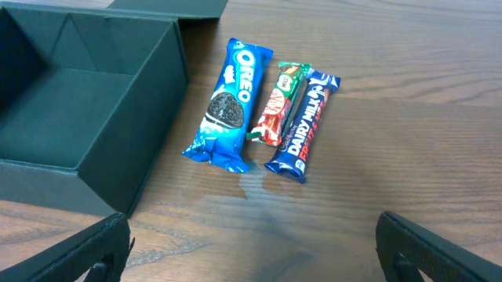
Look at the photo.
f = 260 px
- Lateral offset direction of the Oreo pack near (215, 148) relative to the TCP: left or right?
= left
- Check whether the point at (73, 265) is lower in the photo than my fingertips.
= yes
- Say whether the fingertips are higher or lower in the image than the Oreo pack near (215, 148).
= lower
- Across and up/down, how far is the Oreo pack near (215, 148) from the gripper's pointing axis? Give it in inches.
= left 1.1; down 0.9
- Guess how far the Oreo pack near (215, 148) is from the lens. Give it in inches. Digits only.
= 8.4
